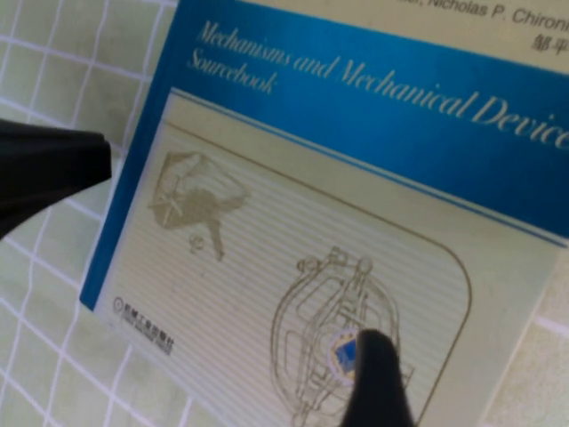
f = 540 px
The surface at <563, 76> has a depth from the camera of 14.9cm.
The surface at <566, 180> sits 14.8cm from the camera.
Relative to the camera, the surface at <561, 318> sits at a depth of 14.9cm.
